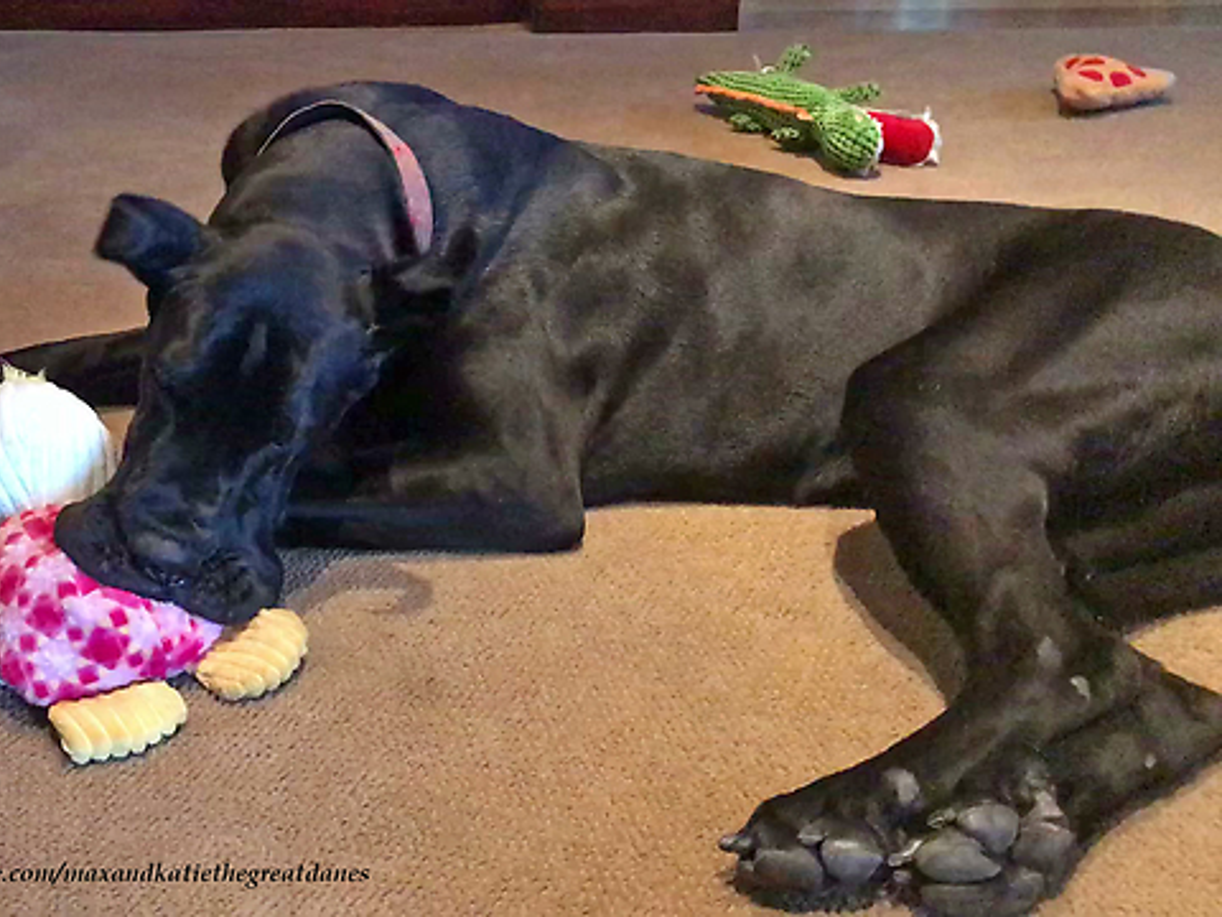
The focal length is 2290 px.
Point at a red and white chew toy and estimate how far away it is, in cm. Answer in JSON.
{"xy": [1106, 82], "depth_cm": 308.4}
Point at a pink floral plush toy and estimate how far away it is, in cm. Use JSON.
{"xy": [70, 607], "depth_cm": 166.3}
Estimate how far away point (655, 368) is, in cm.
197.2
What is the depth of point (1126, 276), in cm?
185.2
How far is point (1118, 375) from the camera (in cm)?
180.1
